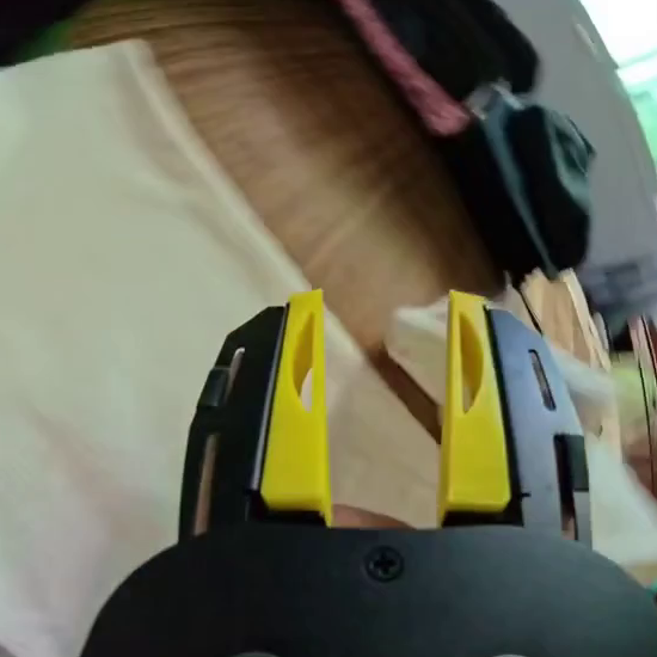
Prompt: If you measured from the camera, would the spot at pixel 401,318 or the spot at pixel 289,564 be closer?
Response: Going with the spot at pixel 289,564.

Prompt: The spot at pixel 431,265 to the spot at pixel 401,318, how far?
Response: They're about 12.7 centimeters apart.

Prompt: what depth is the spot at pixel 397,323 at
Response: It's about 32.5 centimeters away.

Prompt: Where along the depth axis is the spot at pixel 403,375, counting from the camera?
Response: It's roughly 32.3 centimeters from the lens.

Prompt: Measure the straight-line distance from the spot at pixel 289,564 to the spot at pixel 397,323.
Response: Approximately 28.9 centimeters.

